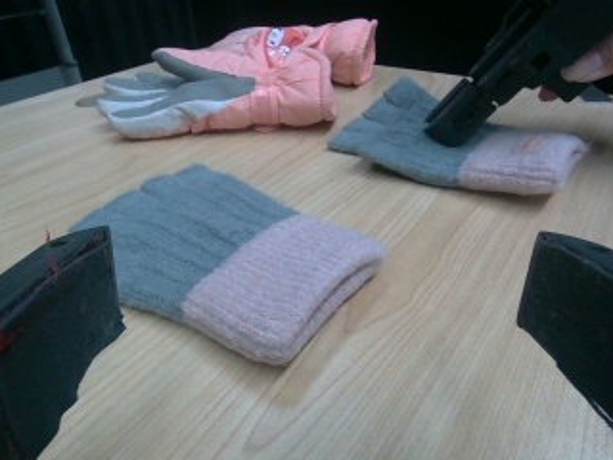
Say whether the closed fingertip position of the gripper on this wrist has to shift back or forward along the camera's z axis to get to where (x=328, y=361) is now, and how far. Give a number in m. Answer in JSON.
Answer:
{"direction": "forward", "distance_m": 0.044}

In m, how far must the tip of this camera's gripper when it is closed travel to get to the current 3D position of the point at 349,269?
0.062

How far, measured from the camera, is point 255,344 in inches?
6.00

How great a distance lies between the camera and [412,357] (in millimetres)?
159

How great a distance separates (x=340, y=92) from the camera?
1.383 feet

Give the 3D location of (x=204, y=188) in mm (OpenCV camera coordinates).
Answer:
(-61, -24, 243)

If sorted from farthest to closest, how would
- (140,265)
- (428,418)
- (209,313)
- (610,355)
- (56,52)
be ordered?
1. (56,52)
2. (140,265)
3. (209,313)
4. (428,418)
5. (610,355)

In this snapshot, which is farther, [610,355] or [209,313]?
[209,313]

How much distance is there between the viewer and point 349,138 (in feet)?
1.025

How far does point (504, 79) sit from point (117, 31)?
159.4cm

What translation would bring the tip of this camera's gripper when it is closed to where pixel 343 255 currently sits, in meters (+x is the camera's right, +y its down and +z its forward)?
(0.013, 0.003, 0.063)

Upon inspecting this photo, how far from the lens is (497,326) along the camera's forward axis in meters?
0.171

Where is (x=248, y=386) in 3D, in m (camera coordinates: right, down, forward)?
(-0.021, 0.057, 0.149)

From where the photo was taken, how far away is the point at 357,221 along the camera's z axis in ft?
0.771

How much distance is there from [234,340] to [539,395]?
108 mm

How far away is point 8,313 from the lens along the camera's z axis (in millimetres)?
59

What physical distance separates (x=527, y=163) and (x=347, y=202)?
105 mm

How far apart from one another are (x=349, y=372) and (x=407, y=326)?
0.033 m

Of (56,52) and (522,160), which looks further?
(56,52)

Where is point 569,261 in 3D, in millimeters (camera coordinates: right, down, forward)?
(49, 6, 81)

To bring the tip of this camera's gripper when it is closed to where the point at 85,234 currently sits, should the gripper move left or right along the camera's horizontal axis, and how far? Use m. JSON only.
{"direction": "left", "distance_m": 0.049}

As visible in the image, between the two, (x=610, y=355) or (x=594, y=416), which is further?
(x=594, y=416)

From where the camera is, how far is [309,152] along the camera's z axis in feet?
1.017

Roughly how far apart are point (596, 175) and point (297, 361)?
23.3 cm

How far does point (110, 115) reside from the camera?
0.325 m

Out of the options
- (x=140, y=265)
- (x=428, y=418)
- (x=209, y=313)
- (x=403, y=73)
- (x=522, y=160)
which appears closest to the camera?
(x=428, y=418)

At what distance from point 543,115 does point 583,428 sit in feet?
0.959
